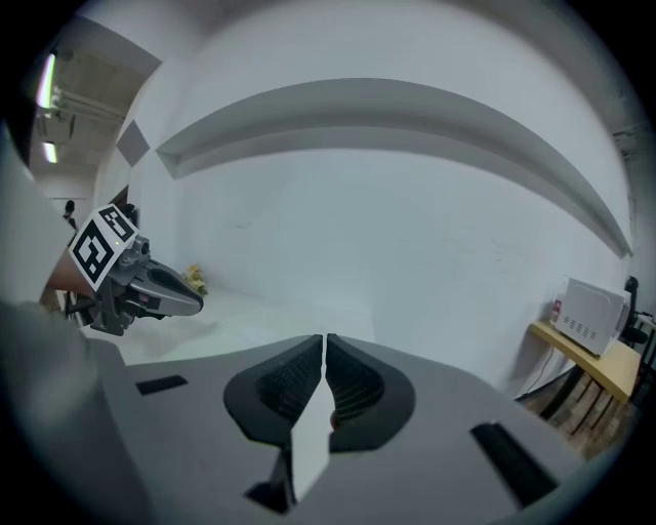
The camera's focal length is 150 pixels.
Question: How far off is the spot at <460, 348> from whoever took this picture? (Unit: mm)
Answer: 493 millimeters

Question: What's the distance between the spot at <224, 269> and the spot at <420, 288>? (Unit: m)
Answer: 0.803 meters

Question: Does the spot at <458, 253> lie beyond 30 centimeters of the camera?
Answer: yes

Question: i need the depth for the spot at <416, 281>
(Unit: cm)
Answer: 49.4 centimeters

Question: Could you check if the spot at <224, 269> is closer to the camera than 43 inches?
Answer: yes

